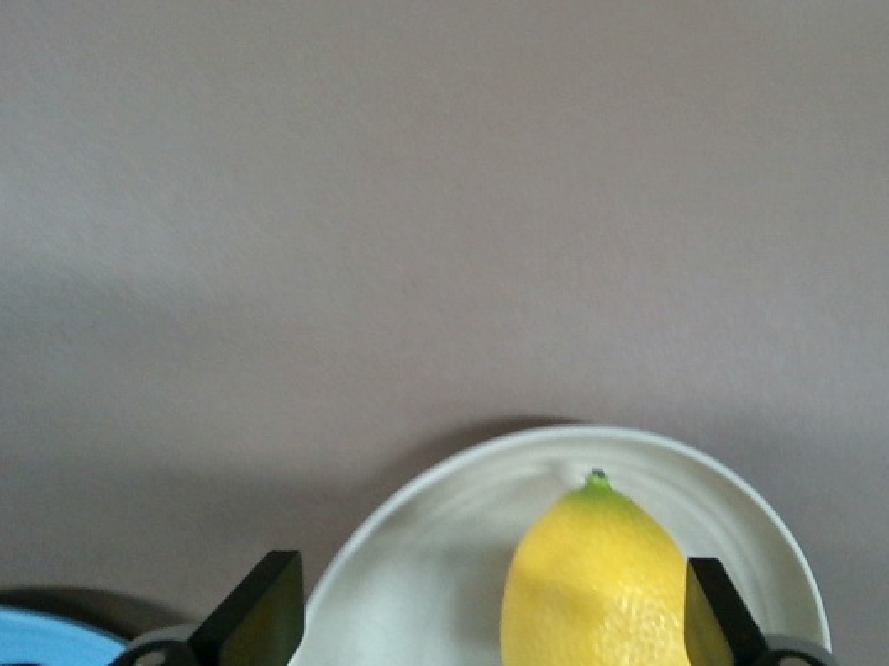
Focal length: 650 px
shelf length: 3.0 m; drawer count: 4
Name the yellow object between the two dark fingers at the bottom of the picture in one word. Lemon
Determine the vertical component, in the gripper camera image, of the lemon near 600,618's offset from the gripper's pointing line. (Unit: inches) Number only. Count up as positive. -0.6
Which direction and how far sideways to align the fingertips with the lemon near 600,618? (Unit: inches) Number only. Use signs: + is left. -1.1
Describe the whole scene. A yellow lemon with a greenish tip sits on a round, pale plate at the bottom of the view, with dark gripper fingers on either side. Part of a blue object with a curved rim shows in the bottom left corner. The rest of the view is a plain greyish-brown surface.
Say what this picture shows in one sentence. A gripper's dark fingers are near a lemon on a pale plate, with the curved edge of something blue at the lower left.
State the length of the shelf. The shelf is 3.0 m long.
